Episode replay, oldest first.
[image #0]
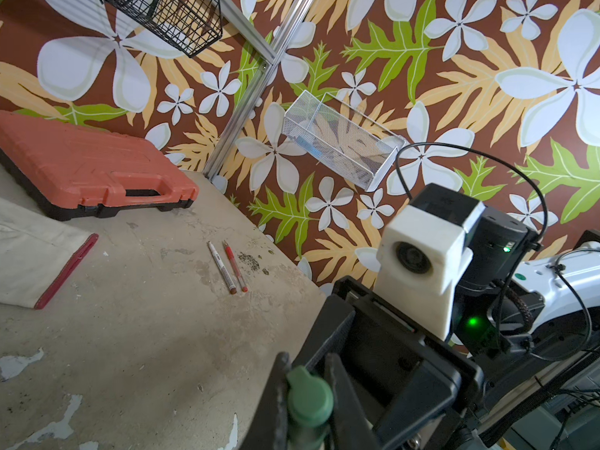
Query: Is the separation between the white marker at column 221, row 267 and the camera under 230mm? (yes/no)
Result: no
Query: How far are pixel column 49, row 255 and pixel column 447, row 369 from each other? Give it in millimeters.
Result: 420mm
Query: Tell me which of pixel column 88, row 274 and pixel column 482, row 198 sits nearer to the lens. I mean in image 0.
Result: pixel column 88, row 274
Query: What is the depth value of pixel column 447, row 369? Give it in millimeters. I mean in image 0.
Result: 142mm
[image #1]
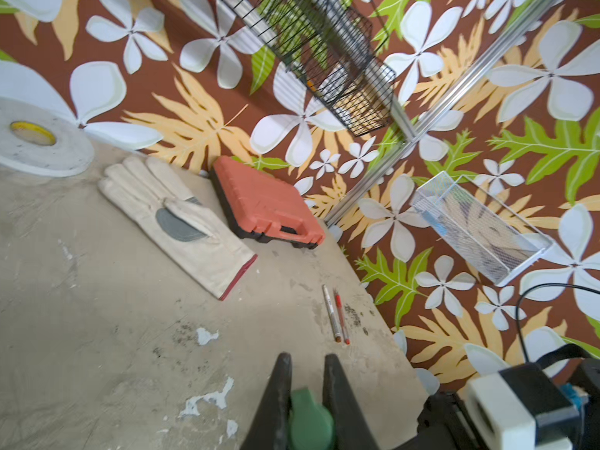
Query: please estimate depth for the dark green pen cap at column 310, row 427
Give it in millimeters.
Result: 63mm
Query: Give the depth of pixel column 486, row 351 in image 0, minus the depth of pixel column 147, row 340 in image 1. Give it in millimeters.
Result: -51mm
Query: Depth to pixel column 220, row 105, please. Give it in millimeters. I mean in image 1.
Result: 503mm
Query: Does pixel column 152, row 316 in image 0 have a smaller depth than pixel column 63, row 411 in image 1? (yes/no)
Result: no
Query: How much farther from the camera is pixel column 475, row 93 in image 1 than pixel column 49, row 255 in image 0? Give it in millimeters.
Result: 421mm
